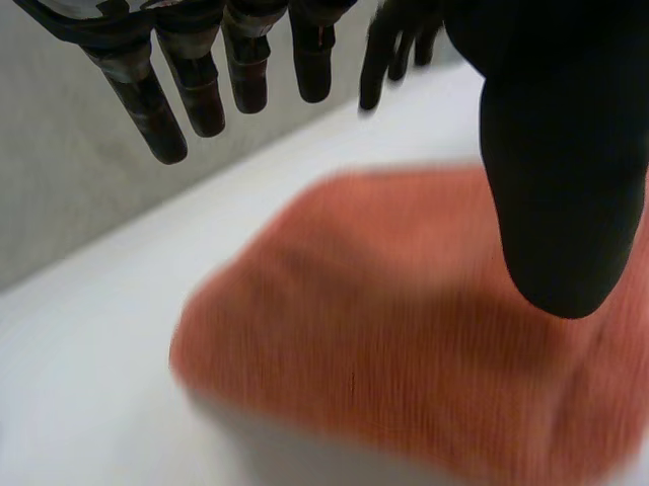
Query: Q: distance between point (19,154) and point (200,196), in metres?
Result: 0.240 metres
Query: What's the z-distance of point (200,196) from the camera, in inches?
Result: 23.9 inches
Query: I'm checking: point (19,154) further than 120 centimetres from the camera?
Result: no
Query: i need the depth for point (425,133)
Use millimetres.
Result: 482 millimetres
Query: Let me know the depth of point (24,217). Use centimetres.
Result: 55.3 centimetres
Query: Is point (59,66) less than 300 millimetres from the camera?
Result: no
